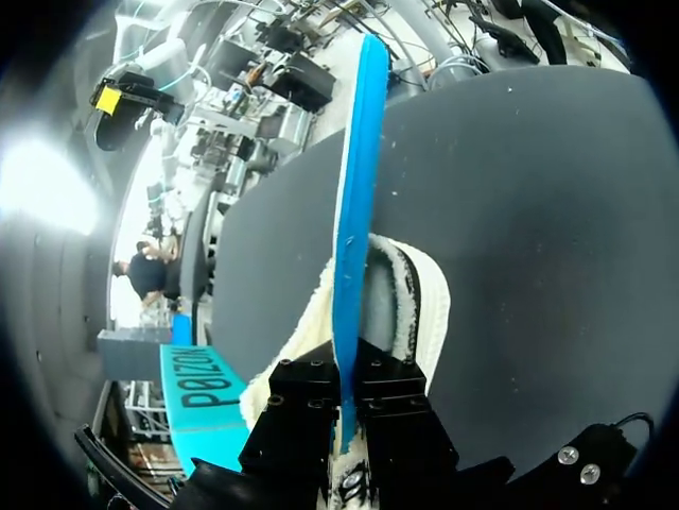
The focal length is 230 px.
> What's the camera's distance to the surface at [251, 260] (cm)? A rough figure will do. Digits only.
36
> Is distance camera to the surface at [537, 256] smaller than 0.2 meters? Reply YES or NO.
YES
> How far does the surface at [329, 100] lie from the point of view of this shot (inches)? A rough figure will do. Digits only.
69
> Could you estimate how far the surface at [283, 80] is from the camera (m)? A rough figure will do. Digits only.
1.47
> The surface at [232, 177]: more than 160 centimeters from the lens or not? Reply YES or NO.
YES
